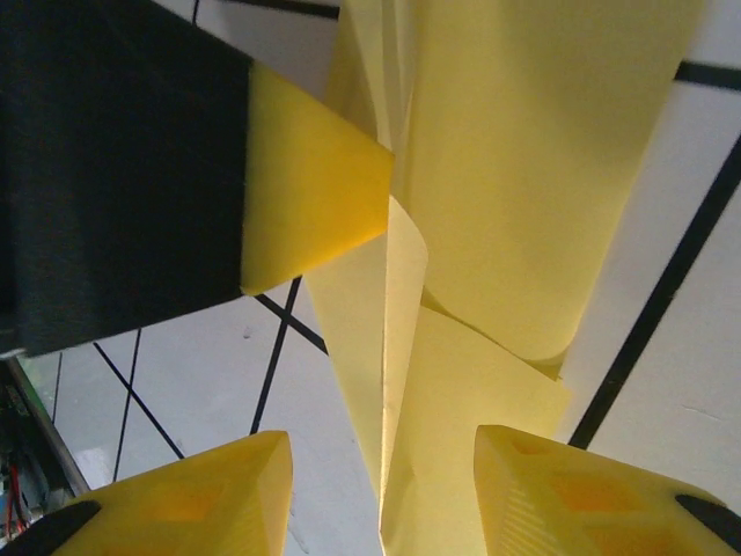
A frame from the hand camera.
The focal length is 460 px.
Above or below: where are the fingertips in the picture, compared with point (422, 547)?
above
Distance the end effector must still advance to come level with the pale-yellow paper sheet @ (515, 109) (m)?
0.048 m
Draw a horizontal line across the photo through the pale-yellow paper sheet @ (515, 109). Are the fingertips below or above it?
below
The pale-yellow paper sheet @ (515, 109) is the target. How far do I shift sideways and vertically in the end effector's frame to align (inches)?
right: 1.3 in, up: 2.4 in
